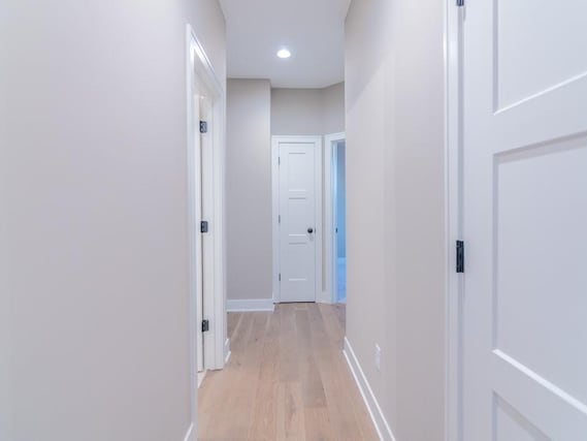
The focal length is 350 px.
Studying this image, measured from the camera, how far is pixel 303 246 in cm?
470

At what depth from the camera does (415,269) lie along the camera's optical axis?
1379 millimetres

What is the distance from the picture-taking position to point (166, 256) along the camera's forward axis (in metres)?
1.48

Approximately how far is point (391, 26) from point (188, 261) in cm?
153

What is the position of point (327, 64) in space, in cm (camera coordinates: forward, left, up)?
(390, -38, 175)

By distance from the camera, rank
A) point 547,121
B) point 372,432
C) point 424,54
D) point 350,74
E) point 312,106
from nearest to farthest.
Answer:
point 547,121 → point 424,54 → point 372,432 → point 350,74 → point 312,106

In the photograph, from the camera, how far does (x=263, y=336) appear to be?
3439 millimetres

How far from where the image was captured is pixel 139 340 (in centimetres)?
120

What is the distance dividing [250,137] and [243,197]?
0.74m

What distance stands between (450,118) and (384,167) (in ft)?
2.43

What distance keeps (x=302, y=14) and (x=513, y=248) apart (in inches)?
110

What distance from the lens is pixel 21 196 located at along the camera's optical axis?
664 millimetres

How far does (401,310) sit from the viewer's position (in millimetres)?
1531

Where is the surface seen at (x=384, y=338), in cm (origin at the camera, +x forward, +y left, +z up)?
(179, -47, -61)

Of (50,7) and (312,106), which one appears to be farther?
(312,106)

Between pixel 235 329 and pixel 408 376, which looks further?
pixel 235 329

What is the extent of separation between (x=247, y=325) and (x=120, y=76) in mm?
3141

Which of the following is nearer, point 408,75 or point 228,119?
point 408,75

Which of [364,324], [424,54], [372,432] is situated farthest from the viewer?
[364,324]

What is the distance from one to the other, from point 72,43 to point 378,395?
201 centimetres

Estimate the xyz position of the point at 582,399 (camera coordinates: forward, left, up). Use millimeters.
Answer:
(624, -525, -324)

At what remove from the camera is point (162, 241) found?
1432 millimetres

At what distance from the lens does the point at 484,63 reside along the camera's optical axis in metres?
0.91
